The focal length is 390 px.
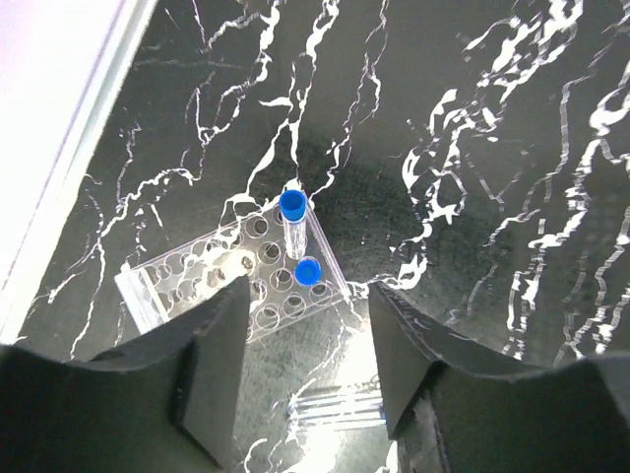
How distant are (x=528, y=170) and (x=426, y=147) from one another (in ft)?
0.26

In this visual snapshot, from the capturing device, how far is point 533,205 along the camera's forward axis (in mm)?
282

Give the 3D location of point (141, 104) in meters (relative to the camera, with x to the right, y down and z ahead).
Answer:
(-0.126, -0.097, 0.273)

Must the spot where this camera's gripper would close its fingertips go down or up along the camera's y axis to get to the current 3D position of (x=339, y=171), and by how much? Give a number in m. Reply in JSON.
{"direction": "up", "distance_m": 0.069}

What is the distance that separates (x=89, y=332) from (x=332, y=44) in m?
0.27

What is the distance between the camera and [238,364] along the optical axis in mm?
132

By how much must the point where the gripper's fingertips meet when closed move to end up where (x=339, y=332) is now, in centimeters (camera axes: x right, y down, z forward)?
(1.9, 4.8, 13.2)

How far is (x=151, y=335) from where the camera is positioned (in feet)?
0.29

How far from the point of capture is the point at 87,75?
268 mm

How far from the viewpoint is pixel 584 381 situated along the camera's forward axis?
1.61 inches

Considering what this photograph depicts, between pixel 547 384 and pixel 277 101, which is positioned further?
pixel 277 101

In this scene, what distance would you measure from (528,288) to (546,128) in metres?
0.12

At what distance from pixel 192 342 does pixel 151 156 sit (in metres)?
0.23

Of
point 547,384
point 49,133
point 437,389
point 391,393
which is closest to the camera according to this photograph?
point 547,384

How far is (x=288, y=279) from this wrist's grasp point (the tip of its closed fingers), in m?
0.13

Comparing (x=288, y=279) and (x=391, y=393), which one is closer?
(x=391, y=393)

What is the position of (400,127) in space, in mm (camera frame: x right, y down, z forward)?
(61, -82, 278)

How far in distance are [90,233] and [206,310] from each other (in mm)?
216

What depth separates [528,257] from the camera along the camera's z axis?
11.14 inches

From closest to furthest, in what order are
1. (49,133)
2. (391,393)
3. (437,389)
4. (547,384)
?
1. (547,384)
2. (437,389)
3. (391,393)
4. (49,133)

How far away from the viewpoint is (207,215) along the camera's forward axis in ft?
0.91

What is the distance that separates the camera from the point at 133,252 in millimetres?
276

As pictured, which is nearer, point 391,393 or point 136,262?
point 391,393

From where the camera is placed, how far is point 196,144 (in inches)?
10.83

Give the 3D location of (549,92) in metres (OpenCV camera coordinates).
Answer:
(0.172, -0.109, 0.280)

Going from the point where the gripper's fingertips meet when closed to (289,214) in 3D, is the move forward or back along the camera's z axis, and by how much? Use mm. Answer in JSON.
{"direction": "forward", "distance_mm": 41}

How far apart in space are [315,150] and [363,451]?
0.23 metres
